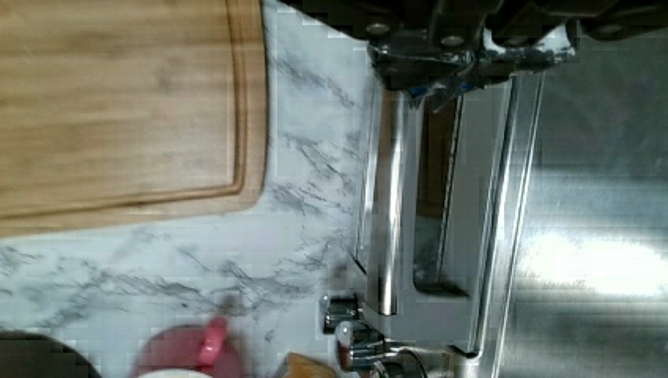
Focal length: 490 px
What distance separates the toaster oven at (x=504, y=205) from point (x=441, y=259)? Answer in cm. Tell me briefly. The distance of the toaster oven at (x=504, y=205) from point (x=441, y=259) is about 4.9 centimeters.
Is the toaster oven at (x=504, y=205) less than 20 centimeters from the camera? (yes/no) No
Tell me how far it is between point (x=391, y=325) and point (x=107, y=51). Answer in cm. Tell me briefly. The segment joining point (x=391, y=325) and point (x=107, y=51) has a length of 29.6 centimeters.
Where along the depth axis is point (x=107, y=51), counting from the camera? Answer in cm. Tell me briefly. From the viewpoint of this photo, point (x=107, y=51) is 36.9 centimeters away.
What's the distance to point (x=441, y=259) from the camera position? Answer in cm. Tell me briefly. The distance from the camera to point (x=441, y=259) is 26.8 centimeters.
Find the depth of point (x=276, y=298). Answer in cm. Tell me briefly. Looking through the camera, point (x=276, y=298) is about 44.8 centimeters away.
